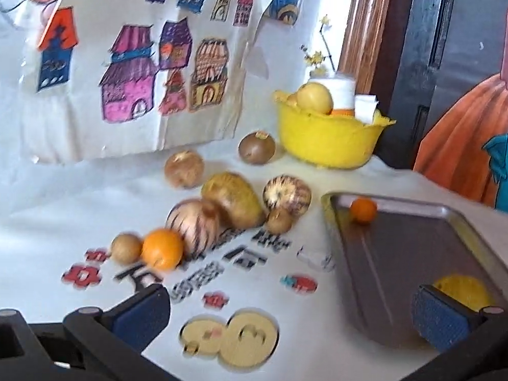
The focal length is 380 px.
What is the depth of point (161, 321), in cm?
12.3
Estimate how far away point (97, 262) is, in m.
0.275
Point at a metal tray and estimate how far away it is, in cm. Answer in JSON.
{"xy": [415, 243], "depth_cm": 42.8}
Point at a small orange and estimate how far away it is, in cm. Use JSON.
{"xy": [163, 246], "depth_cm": 28.2}
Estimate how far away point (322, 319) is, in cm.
27.8
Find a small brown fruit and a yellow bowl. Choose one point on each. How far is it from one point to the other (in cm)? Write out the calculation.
Small brown fruit: at (186, 165), depth: about 43.6 cm
Yellow bowl: at (336, 142), depth: about 59.7 cm
Offset across the image: about 20.3 cm
Depth offset = 59.7 - 43.6 = 16.1 cm
Total distance = sqrt(offset across the image^2 + depth offset^2) = sqrt(20.3^2 + 16.1^2) = 25.9 cm
